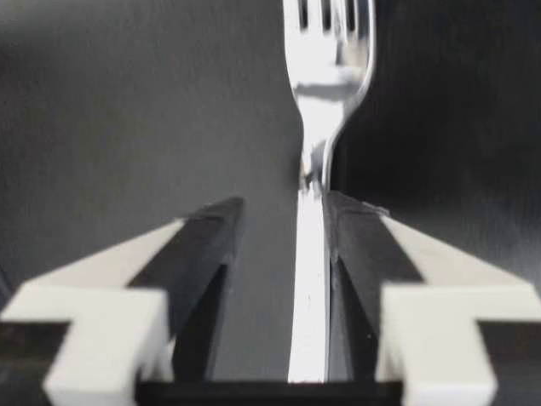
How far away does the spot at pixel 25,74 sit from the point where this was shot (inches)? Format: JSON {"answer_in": 7.8}
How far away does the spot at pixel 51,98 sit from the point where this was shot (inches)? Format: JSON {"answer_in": 7.7}
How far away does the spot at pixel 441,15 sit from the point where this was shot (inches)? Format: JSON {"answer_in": 5.2}
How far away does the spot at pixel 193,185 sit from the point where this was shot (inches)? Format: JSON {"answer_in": 7.2}
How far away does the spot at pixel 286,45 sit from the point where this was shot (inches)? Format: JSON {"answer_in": 5.9}
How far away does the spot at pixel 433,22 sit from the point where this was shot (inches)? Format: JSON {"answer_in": 5.3}
